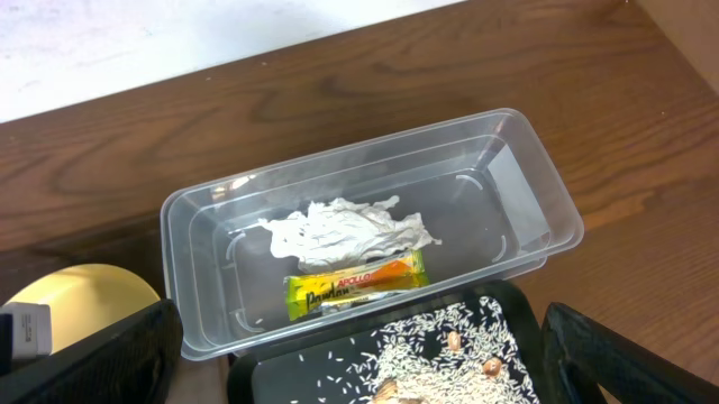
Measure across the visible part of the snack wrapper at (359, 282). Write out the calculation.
Actual span ≈ 13.4 cm
Endpoints: (286, 299), (423, 269)
Span in the image = √((423 - 286)² + (299 - 269)²) = 140 px
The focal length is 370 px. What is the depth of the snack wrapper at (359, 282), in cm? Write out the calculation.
Depth = focal length × actual span / span in the image = 370 × 13.4 / 140 = 35.4 cm
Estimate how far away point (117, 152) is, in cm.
42.5
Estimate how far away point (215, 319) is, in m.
0.303
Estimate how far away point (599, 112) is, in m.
0.457
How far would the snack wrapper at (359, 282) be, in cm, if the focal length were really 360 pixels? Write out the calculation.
Depth = focal length × actual span / span in the image = 360 × 13.4 / 140 = 34.5 cm
